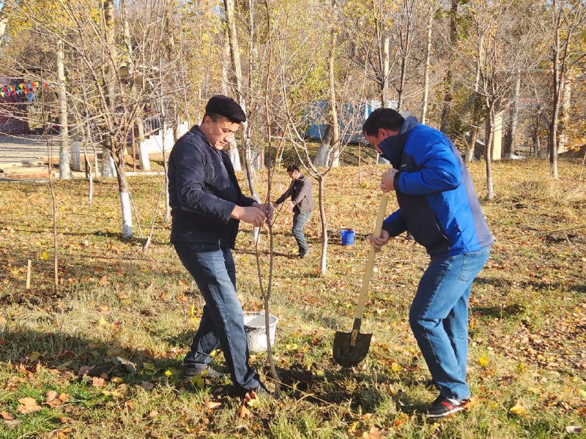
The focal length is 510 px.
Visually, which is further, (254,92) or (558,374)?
(254,92)

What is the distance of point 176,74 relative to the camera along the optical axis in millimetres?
10961

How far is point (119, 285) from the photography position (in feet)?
20.6

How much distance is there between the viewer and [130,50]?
8.54m

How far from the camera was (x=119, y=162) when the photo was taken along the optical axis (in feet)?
29.5

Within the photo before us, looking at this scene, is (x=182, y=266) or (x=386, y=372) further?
(x=182, y=266)

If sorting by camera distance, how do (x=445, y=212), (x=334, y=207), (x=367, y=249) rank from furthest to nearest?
(x=334, y=207)
(x=367, y=249)
(x=445, y=212)

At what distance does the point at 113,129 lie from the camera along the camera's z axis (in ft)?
26.1

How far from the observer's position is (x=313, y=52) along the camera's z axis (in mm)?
11344

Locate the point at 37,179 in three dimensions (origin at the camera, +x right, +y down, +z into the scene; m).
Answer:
(-8.72, -1.36, 17.28)

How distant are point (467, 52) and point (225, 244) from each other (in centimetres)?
1549

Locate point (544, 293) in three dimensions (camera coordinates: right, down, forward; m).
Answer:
(3.63, 1.07, 7.29)

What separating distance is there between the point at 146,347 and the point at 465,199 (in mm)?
2764

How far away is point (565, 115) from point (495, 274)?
14.4 meters

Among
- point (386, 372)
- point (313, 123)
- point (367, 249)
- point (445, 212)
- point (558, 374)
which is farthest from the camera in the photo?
point (313, 123)

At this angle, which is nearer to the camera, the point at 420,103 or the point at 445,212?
the point at 445,212

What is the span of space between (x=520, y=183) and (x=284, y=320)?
1339 cm

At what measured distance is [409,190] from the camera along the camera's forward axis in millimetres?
2803

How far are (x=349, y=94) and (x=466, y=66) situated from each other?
695cm

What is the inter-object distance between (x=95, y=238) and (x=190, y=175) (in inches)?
297

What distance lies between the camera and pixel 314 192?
52.2 ft

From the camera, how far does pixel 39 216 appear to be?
11477 mm

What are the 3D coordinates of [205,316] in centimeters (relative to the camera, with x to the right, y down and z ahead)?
(-60, 67, 348)
